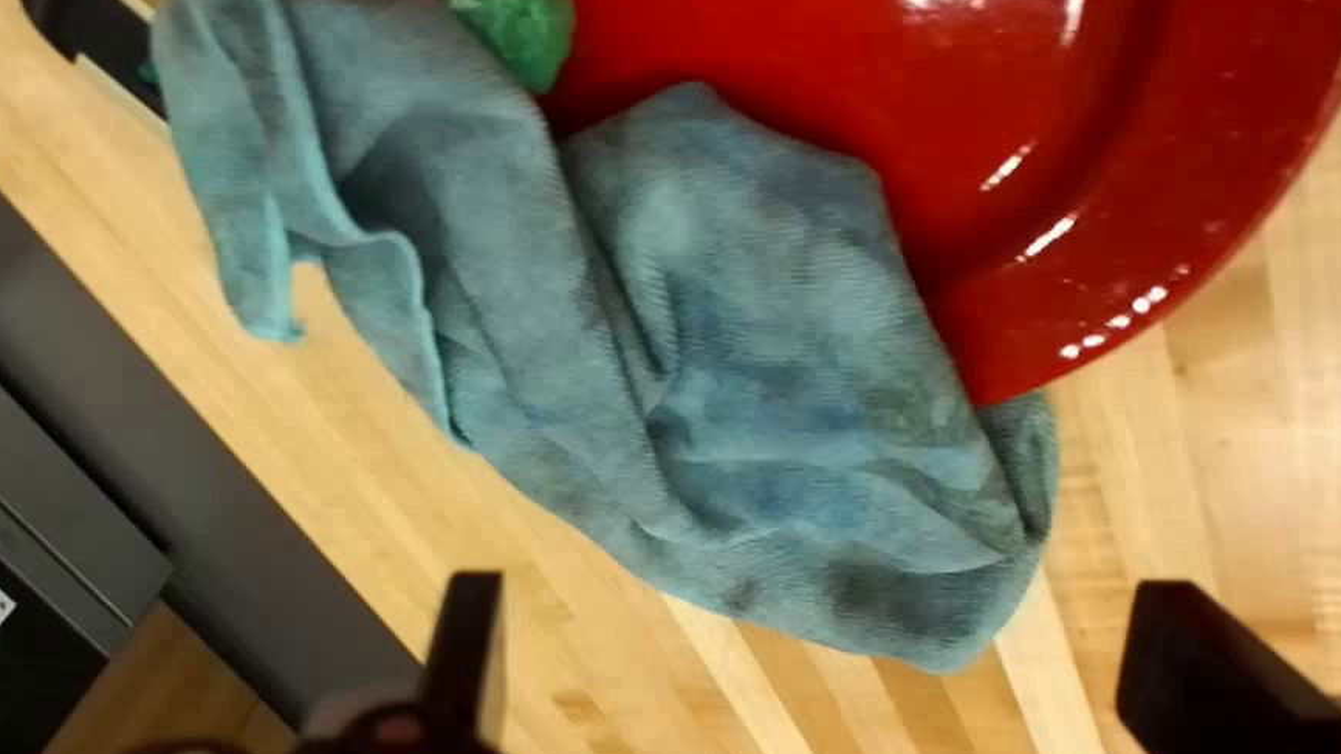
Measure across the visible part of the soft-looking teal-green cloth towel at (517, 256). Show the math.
Actual size: about 27.9 cm
Edges: (163, 83), (1049, 517)
Apparent size = sqrt((1049 - 163)^2 + (517 - 83)^2) = 987 px
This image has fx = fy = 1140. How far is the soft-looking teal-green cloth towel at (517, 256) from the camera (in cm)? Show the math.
Depth = focal length * actual size / apparent size = 1140 * 27.9 / 987 = 32.2 cm
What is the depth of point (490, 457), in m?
0.393
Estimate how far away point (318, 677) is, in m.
2.903
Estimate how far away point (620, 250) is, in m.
0.309
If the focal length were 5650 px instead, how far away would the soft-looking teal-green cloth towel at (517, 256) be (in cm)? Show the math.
Depth = focal length * actual size / apparent size = 5650 * 27.9 / 987 = 159.7 cm
